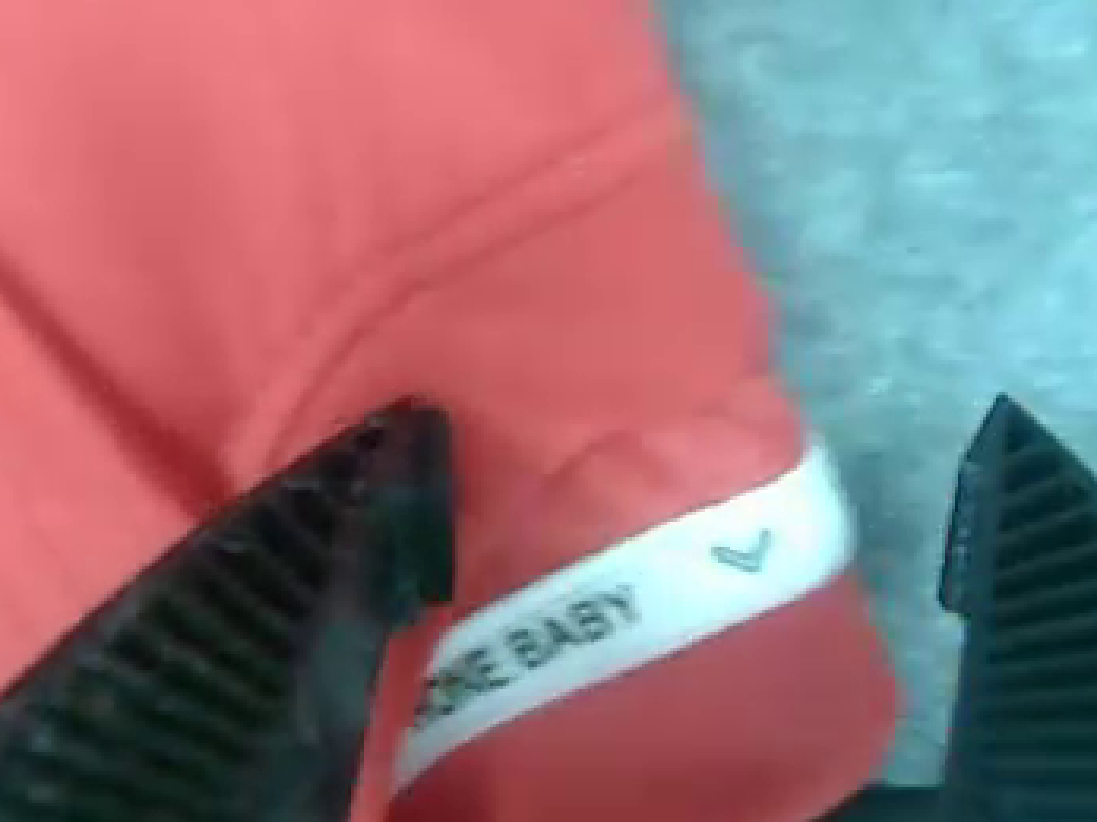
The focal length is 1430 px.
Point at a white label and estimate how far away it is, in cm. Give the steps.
Location: (700, 573)
Edge pixels: (415, 712), (844, 502)
Apparent span = √((844 - 415)² + (712 - 502)²) = 478 px
True span ≈ 4.4 cm
Distance from the camera = focal length × true span / apparent span = 1430 × 4.4 / 478 = 13.2 cm
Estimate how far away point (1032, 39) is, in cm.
11.0
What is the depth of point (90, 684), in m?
0.093
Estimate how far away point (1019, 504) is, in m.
0.112
